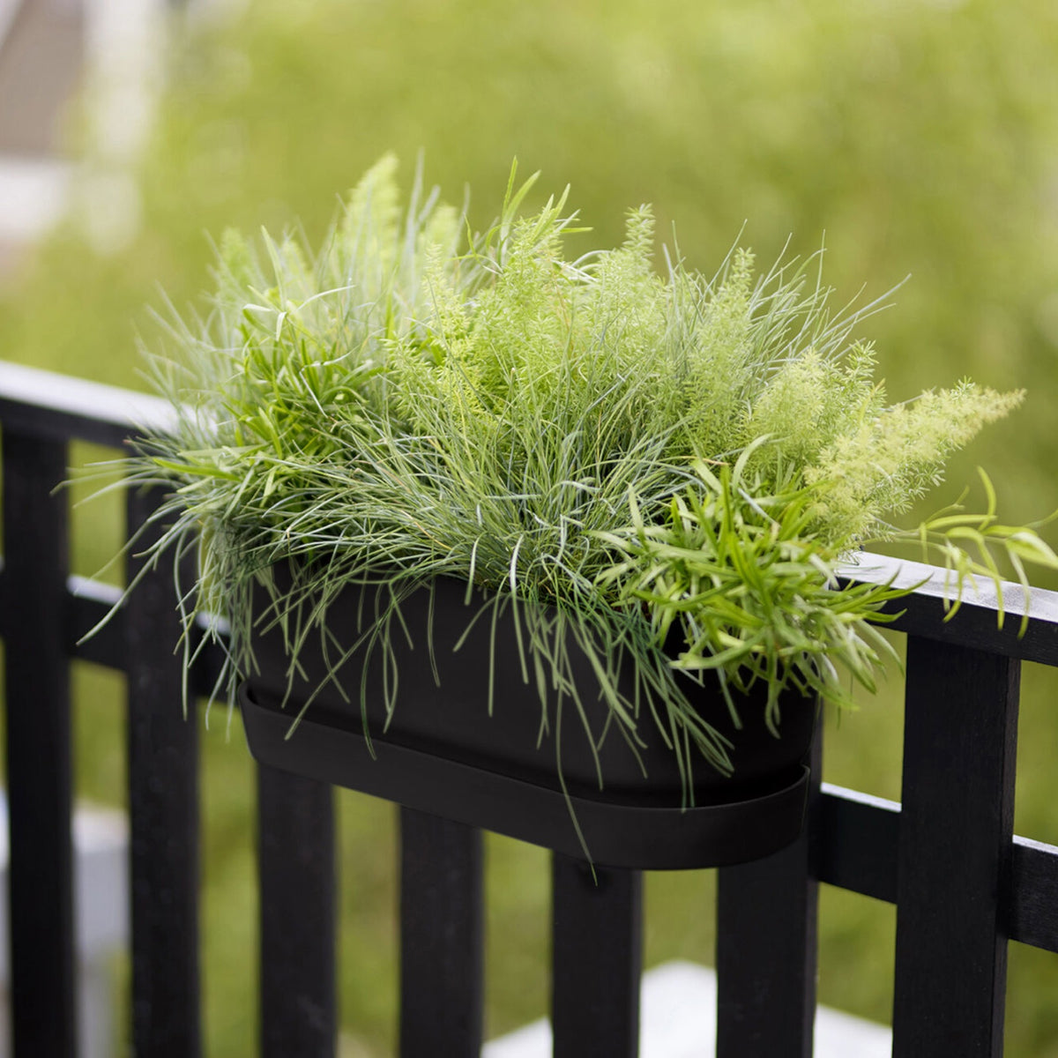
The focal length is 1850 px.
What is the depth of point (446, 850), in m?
1.508
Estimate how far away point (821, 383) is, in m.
1.152
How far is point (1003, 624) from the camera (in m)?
1.199
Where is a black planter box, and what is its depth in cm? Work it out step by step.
Location: (512, 744)
Edges: (254, 676), (800, 815)
Apparent size = √((800 - 254)² + (815 - 676)²) = 563 px
Physical size ≈ 37.0 cm
Distance from the camera = focal length · physical size / apparent size = 1850 · 37.0 / 563 = 121.6 cm
